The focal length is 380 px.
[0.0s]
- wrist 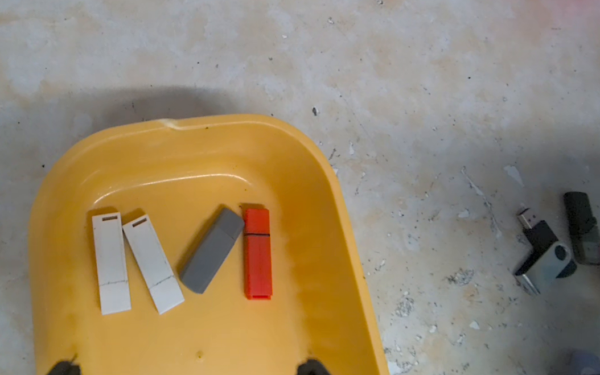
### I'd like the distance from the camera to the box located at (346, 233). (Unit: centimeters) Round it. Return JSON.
{"estimate_cm": 22}

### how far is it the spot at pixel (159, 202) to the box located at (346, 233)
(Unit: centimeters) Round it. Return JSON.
{"estimate_cm": 12}

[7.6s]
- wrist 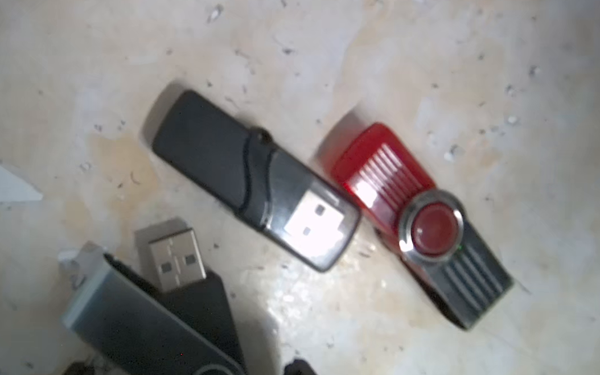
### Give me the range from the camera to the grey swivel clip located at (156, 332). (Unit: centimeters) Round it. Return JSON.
{"estimate_cm": 8}

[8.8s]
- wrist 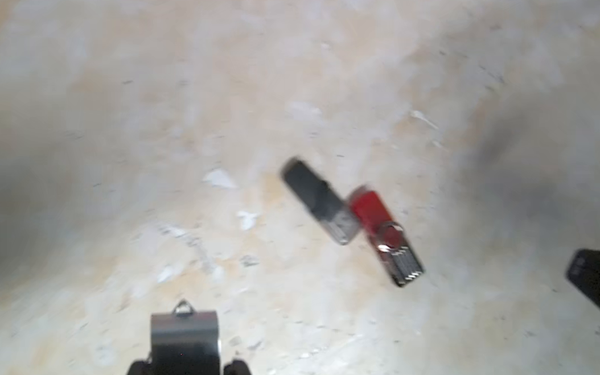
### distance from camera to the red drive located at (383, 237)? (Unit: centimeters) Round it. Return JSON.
{"estimate_cm": 26}

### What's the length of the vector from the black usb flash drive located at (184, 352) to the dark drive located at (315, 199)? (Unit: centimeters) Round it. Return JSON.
{"estimate_cm": 17}

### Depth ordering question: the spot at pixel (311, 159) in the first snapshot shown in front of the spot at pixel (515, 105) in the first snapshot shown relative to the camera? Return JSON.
{"estimate": true}

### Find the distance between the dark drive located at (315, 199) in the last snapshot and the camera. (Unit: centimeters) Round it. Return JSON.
{"estimate_cm": 25}

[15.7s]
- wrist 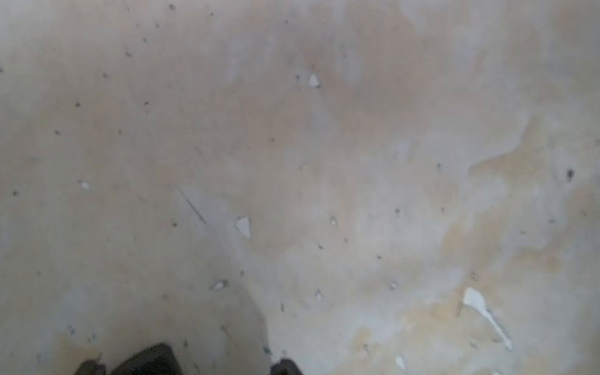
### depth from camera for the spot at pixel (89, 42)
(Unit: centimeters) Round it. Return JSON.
{"estimate_cm": 9}

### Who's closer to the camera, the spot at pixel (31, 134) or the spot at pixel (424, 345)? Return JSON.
{"estimate": "spot at pixel (31, 134)"}

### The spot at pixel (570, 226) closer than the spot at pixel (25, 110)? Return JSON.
{"estimate": false}

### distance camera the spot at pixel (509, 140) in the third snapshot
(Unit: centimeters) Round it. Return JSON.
{"estimate_cm": 30}

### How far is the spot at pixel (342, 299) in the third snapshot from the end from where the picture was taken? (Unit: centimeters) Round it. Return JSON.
{"estimate_cm": 11}

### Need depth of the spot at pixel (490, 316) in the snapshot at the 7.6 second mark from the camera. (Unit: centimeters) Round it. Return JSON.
{"estimate_cm": 13}

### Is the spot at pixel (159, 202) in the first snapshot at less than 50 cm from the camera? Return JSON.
{"estimate": true}

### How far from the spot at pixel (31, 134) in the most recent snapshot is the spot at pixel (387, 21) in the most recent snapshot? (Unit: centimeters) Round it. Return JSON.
{"estimate_cm": 10}

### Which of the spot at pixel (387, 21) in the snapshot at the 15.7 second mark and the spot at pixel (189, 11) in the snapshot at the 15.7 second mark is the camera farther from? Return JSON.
{"estimate": "spot at pixel (387, 21) in the snapshot at the 15.7 second mark"}

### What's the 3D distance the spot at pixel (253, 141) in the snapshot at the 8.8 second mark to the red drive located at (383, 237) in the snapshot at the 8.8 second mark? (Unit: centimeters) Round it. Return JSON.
{"estimate_cm": 10}

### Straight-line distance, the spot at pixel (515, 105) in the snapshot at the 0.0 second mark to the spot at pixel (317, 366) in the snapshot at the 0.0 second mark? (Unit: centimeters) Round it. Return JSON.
{"estimate_cm": 36}

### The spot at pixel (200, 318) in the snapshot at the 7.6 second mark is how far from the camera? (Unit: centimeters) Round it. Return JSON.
{"estimate_cm": 9}

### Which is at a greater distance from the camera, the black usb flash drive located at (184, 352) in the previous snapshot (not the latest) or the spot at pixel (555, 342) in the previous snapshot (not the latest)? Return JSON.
{"estimate": "spot at pixel (555, 342) in the previous snapshot (not the latest)"}

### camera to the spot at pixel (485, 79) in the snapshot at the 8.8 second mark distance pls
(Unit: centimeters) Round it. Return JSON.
{"estimate_cm": 31}

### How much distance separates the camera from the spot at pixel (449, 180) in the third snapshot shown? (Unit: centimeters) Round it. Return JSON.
{"estimate_cm": 29}

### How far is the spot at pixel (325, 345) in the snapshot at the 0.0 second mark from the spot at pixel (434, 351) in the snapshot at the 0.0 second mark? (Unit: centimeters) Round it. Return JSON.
{"estimate_cm": 10}

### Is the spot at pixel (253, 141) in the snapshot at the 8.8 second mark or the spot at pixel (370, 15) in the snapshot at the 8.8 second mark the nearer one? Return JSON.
{"estimate": "spot at pixel (253, 141) in the snapshot at the 8.8 second mark"}

